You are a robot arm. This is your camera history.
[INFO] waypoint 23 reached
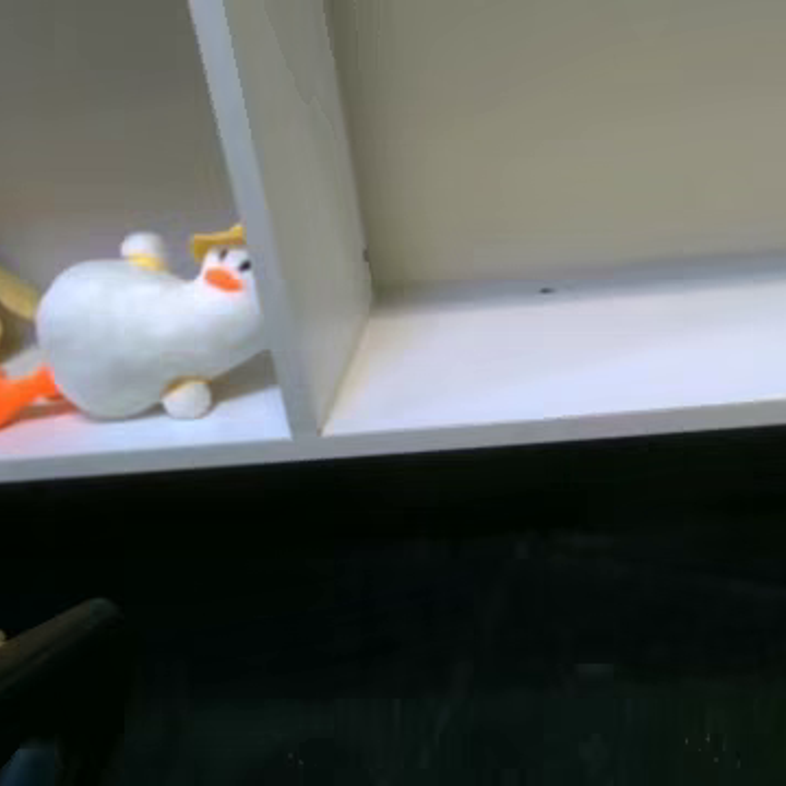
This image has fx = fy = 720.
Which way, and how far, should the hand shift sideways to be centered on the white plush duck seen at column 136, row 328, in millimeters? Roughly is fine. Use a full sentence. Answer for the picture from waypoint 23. The TCP must translate sideways to align with the white plush duck seen at column 136, row 328, by 158 millimeters to the left.
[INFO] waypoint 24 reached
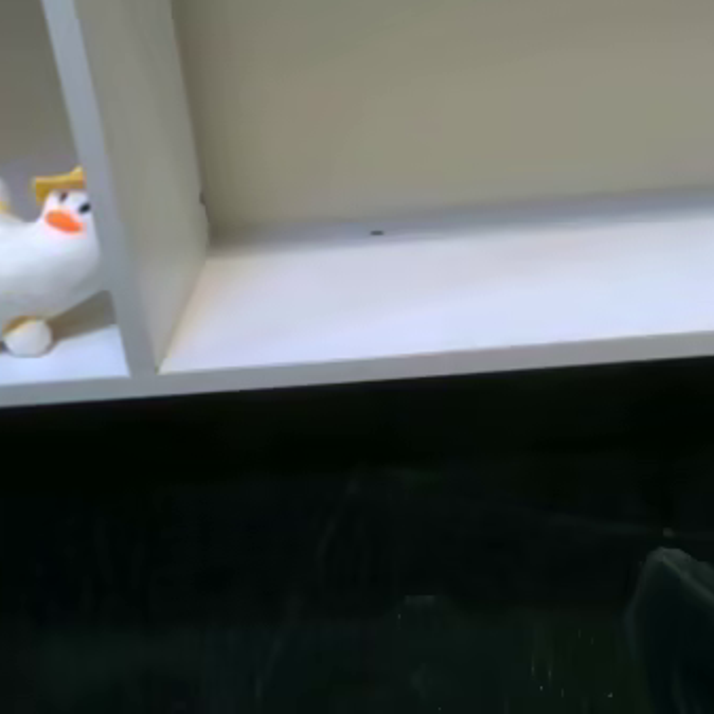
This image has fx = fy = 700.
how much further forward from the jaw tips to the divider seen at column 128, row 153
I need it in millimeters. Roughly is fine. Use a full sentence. Moving straight along its axis, the tool tip reaches the level of the divider seen at column 128, row 153 after 234 millimeters.
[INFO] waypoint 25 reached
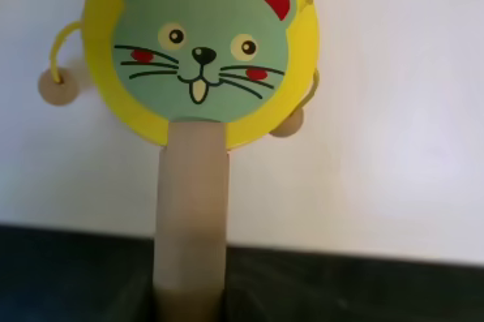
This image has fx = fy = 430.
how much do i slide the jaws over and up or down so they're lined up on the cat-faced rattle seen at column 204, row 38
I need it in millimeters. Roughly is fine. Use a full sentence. For a straight-on approach to the cat-faced rattle seen at column 204, row 38, shift the end effector 3 millimeters to the right and 52 millimeters up.
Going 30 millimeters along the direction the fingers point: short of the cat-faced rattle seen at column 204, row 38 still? No
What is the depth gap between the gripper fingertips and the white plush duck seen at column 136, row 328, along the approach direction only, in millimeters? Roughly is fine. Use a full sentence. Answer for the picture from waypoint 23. The gripper's remaining advance to be level with the white plush duck seen at column 136, row 328 is 229 millimeters.
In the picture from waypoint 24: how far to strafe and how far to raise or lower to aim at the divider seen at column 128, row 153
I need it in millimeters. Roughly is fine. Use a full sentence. The lateral and vertical move bringing the gripper in line with the divider seen at column 128, row 153 is 82 millimeters to the left and 1 millimeter up.
